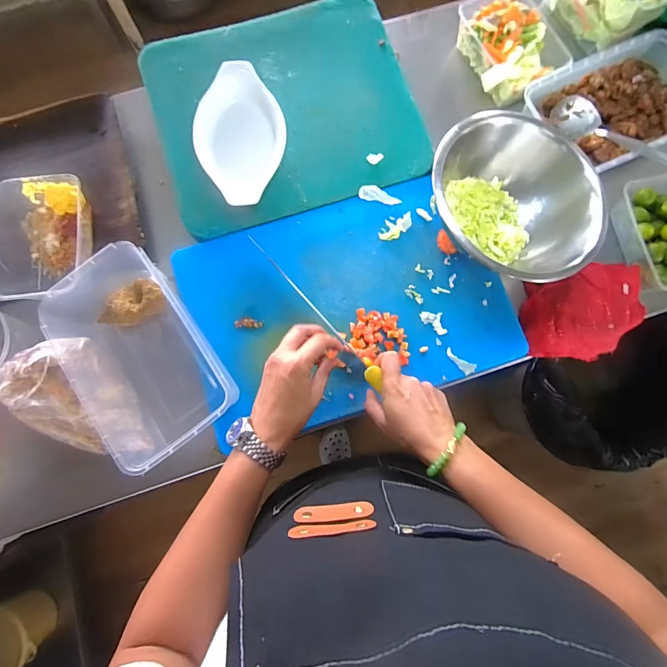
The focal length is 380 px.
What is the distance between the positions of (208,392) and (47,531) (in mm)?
1000

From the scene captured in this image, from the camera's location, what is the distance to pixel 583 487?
1247mm

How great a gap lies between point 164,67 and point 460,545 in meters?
0.724

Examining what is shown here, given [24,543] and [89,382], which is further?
[24,543]

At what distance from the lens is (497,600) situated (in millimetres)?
201

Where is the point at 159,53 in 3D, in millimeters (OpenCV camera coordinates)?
(-265, -427, 578)

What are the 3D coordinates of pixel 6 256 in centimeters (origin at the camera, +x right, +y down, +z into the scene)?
(-44.8, -10.5, 51.9)

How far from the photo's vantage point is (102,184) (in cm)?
57.5

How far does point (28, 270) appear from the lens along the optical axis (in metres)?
0.548

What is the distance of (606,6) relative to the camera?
580 millimetres

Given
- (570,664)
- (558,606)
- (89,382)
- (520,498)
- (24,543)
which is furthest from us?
(24,543)

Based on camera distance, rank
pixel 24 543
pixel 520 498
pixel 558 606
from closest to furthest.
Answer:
pixel 558 606 < pixel 520 498 < pixel 24 543

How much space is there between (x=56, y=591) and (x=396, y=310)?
4.253ft

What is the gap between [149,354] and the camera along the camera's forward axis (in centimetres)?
52.9

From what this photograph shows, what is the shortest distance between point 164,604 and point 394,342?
1.240 feet

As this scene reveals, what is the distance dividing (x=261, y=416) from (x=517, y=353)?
0.366m

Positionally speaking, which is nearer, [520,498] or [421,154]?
[520,498]

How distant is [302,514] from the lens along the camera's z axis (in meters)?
0.314

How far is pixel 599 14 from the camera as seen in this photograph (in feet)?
1.945

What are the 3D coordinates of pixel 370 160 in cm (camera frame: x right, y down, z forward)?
(5.5, -26.0, 57.0)

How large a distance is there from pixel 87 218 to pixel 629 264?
805mm

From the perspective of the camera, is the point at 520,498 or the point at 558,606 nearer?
the point at 558,606

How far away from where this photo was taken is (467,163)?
495mm
